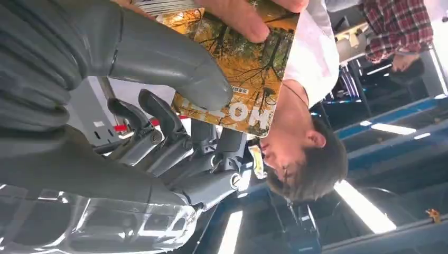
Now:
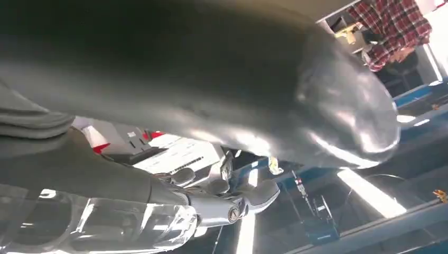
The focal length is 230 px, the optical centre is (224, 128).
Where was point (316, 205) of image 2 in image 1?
[300, 214]
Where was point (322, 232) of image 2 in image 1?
[304, 243]
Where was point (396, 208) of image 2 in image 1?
[386, 224]
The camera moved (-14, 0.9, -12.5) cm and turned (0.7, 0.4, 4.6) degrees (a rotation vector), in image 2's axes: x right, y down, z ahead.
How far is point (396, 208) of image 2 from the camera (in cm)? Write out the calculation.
Same point in image 1: (386, 224)
Lens distortion: small
With the camera's turn undone = (386, 224) rotated by (-0.7, -0.4, -4.6) degrees = (392, 214)
Disparity in y = 214 - 208 = 6 px, too small to triangulate
Depth by eye ≈ 233.2 cm
